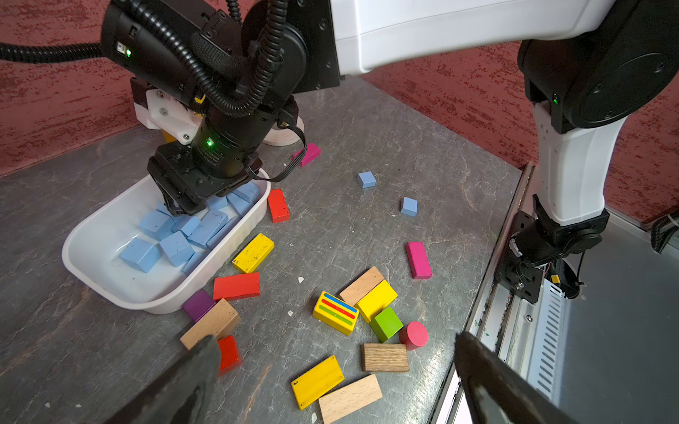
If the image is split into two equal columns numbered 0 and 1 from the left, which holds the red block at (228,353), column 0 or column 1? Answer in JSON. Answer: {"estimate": "column 0"}
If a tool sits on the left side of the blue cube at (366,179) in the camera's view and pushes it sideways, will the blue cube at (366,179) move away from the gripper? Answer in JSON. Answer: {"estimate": "yes"}
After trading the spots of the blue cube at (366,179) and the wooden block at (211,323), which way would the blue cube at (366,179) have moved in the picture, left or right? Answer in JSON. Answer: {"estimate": "left"}
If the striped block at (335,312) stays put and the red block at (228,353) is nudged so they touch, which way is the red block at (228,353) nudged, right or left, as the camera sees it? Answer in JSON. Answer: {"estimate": "right"}
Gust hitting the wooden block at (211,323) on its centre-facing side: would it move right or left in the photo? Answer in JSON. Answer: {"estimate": "left"}
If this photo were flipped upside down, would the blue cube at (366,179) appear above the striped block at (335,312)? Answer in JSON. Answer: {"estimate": "no"}
